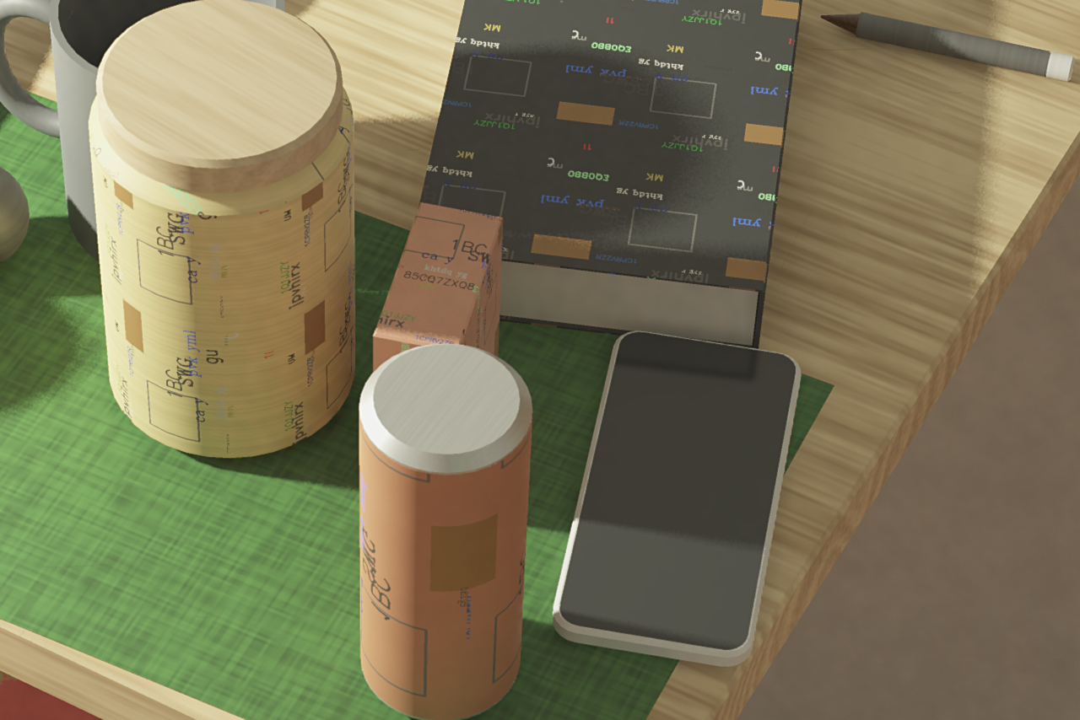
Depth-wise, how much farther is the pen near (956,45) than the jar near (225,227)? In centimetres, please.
24

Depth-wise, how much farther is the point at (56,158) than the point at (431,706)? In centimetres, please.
18

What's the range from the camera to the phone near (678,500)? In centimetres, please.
122

